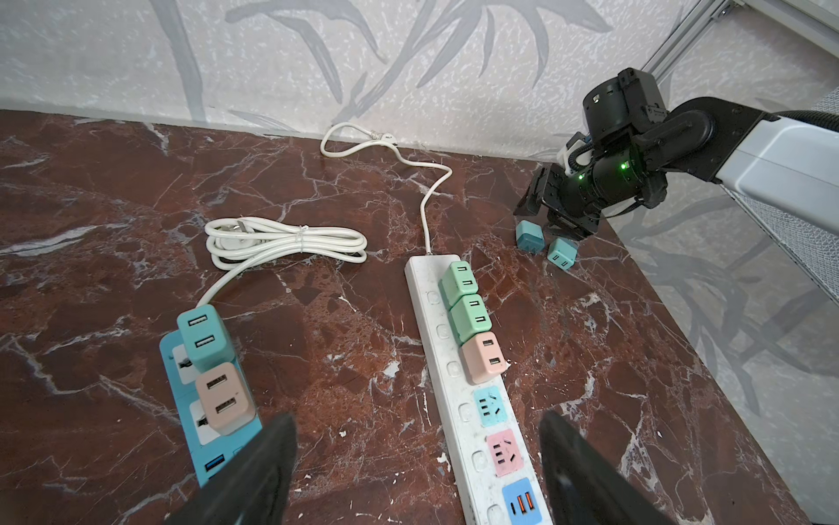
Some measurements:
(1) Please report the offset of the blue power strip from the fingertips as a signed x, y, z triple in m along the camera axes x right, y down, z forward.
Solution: -0.162, 0.091, 0.137
